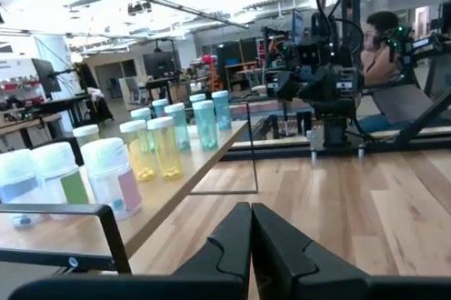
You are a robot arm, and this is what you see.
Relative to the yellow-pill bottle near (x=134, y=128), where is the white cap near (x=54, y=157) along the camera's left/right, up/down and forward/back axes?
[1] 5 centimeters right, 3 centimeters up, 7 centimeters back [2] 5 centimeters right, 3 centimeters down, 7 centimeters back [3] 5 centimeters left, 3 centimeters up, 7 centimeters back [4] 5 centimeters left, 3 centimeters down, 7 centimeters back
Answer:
4
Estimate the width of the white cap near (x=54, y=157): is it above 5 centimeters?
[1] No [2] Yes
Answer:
1
